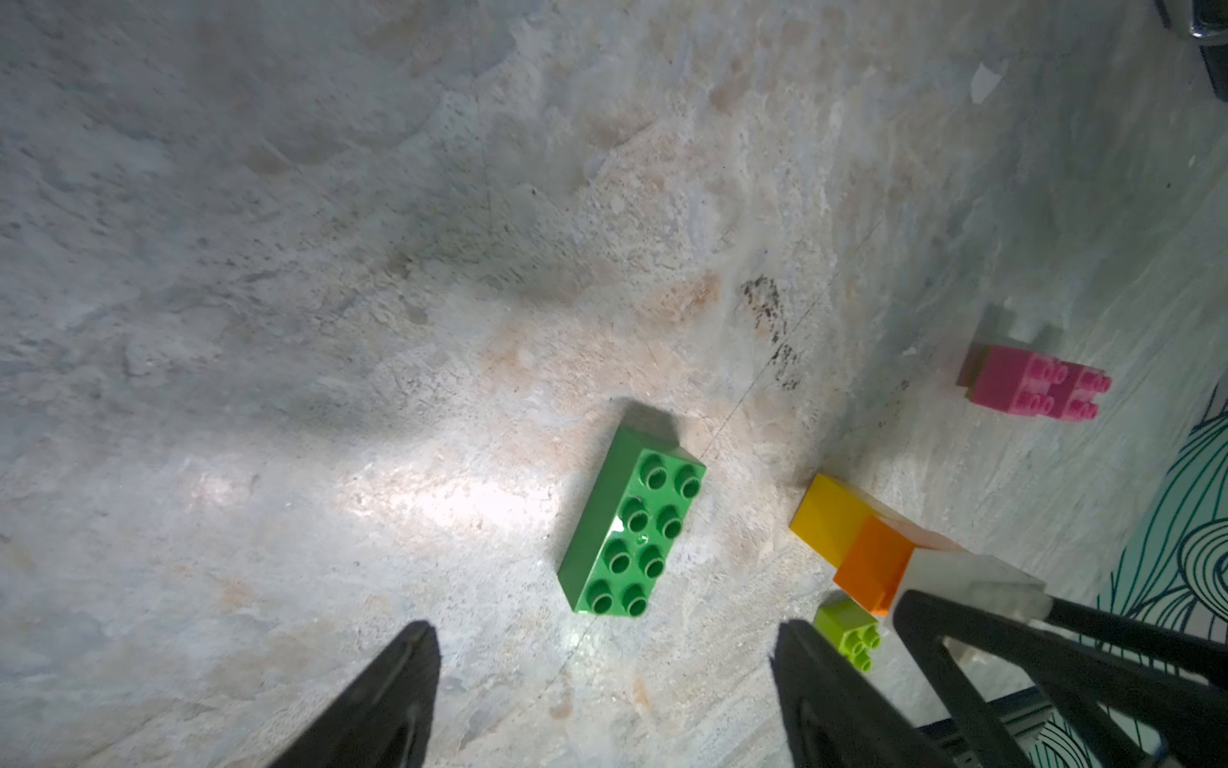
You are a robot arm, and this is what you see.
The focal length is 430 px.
To place the plain orange cube at <876, 561> at the dark green brick at <650, 481>, the robot would have to move it horizontally to the left in the image.
To be in the horizontal centre of the wrist-camera image, the pink brick at <1017, 377> would need to be nudged to the left.
Along the image's vertical axis, the plain orange cube at <876, 561> is displaced from the pink brick at <1017, 377> in this direction: down.
